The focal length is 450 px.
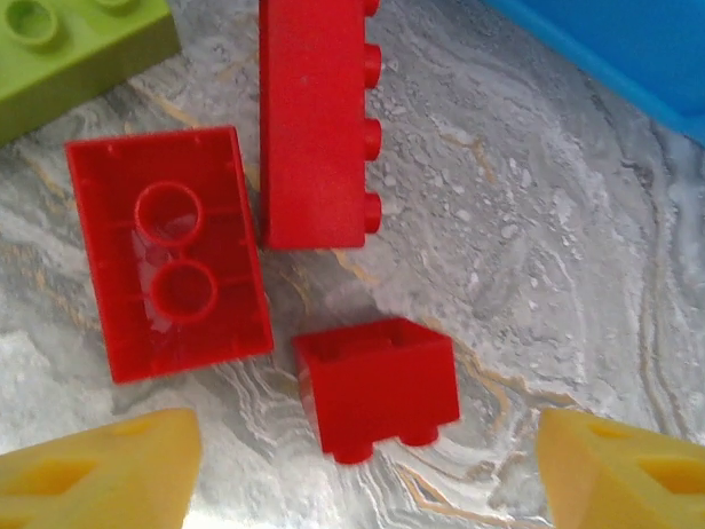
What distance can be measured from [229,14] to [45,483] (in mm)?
108

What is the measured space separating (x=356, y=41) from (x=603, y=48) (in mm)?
59

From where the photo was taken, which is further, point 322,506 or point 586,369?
point 586,369

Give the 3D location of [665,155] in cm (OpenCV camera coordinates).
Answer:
(10.6, -3.7, 14.9)

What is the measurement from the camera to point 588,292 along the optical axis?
143 millimetres

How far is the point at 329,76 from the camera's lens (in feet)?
0.29

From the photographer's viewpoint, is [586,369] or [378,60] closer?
[378,60]

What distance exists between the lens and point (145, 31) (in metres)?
0.09

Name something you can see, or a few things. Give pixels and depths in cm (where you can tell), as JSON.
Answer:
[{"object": "small red lego", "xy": [378, 388], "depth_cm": 9.3}, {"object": "lime green lego", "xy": [69, 46], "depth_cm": 8.8}, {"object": "long red lego", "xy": [315, 115], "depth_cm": 8.8}, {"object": "upturned red lego", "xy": [168, 252]}]

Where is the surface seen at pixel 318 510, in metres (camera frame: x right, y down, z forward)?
(-0.009, 0.068, 0.123)

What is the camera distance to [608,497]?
0.07 metres

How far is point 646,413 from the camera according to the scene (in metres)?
0.15

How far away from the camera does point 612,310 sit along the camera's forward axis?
0.478ft

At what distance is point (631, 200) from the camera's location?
5.75 inches

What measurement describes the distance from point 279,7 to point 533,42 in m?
0.09

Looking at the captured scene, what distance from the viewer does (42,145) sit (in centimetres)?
10.4

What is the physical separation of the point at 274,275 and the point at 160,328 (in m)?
0.03

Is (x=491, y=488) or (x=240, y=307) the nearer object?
(x=240, y=307)
